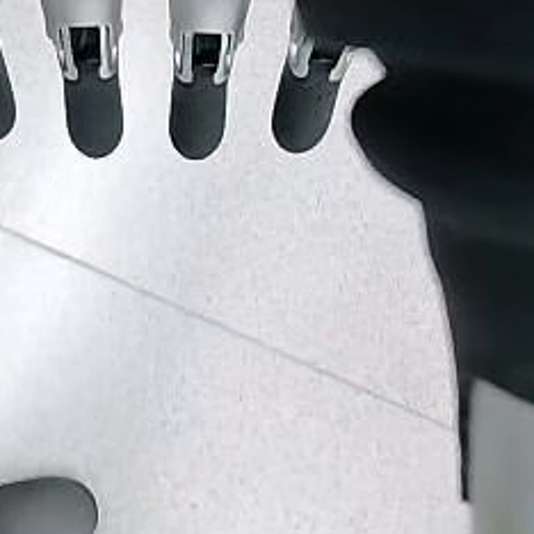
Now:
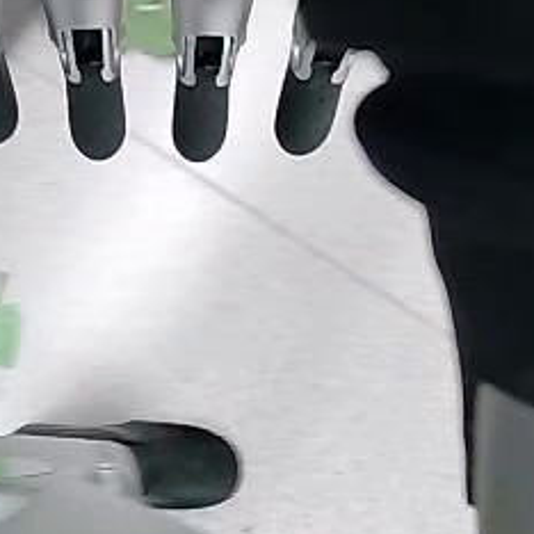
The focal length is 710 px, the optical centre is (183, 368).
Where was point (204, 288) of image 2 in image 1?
[36, 351]
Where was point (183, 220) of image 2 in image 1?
[5, 287]
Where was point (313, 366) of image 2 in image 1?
[157, 410]
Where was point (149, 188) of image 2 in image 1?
out of view
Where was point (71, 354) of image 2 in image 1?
out of view
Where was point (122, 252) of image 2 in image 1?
out of view
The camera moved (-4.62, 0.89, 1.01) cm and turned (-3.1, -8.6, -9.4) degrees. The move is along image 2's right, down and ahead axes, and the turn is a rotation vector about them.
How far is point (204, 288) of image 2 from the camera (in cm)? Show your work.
In image 1: (36, 351)
Lens distortion: small
With the camera's turn undone = (36, 351) rotated by (3.1, 8.6, 9.4) degrees = (152, 298)
Disparity in x = 152 - 204 = -52 px
Pixels from centre = 152 - 183 = -31 px
Depth = (focal length × move right - pixels from centre × move ahead) / disparity = (710 × (-4.62) - (-31) × 1.01) / (-52) = (-3280.2 - (-31.31)) / (-52) = -3248.89 / (-52) = 62.5 cm
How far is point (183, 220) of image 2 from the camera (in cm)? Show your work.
In image 1: (5, 287)
Lens distortion: small
With the camera's turn undone = (5, 287) rotated by (3.1, 8.6, 9.4) degrees = (132, 231)
Disparity in x = 132 - 183 = -51 px
Pixels from centre = 132 - 183 = -51 px
Depth = (focal length × move right - pixels from centre × move ahead) / disparity = (710 × (-4.62) - (-51) × 1.01) / (-51) = (-3280.2 - (-51.51)) / (-51) = -3228.69 / (-51) = 63.3 cm
